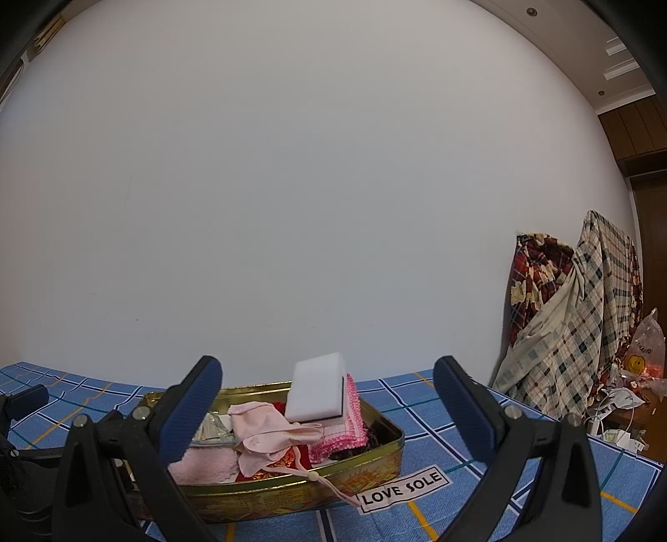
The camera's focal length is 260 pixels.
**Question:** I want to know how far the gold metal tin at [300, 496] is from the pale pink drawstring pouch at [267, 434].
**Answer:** Looks like 6.2 cm.

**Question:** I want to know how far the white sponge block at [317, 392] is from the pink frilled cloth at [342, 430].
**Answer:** Looks like 5.6 cm.

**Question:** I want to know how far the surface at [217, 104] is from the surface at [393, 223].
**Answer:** Looks like 41.6 cm.

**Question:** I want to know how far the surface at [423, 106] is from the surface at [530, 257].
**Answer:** Looks like 46.1 cm.

